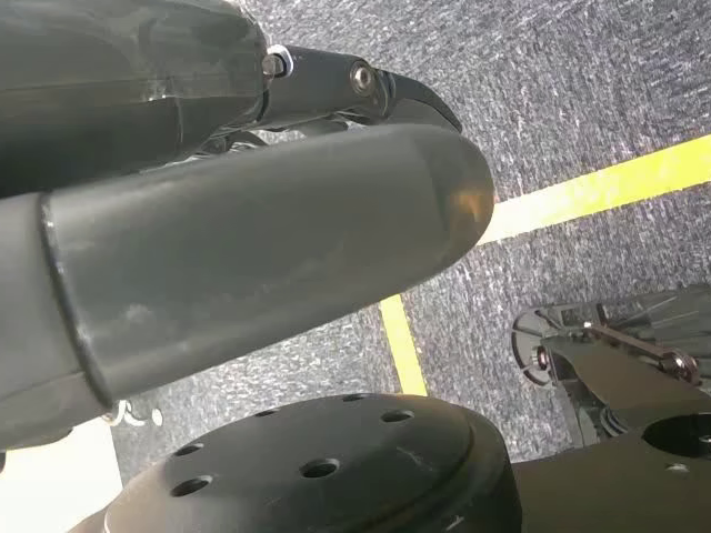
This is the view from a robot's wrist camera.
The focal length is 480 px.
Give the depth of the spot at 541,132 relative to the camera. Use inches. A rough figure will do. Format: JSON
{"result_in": 23}
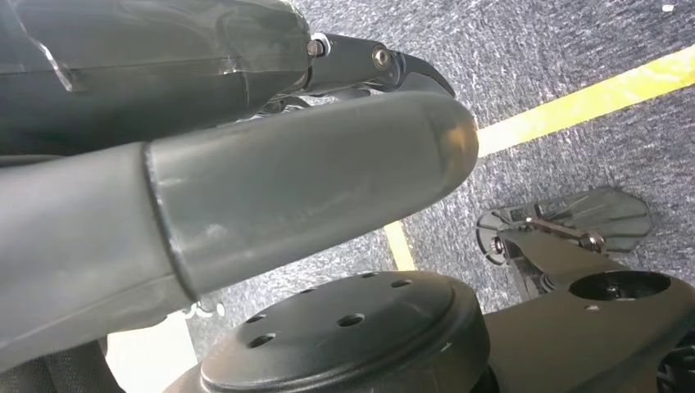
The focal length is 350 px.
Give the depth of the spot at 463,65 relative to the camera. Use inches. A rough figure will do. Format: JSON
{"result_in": 24}
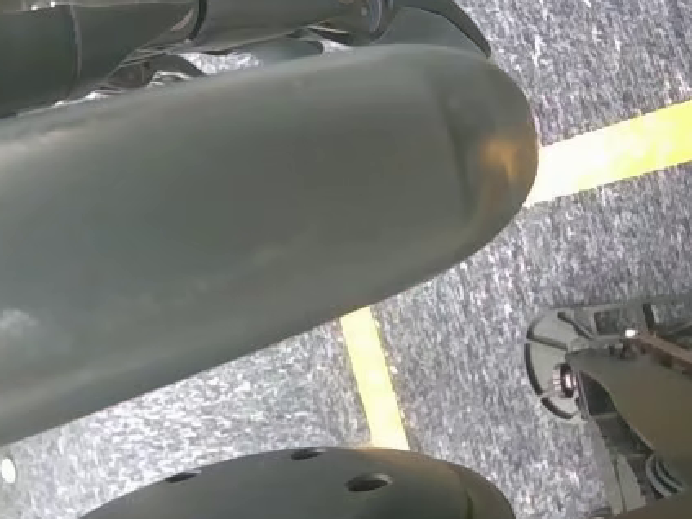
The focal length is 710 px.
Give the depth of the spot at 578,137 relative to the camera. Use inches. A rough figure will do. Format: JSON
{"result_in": 24}
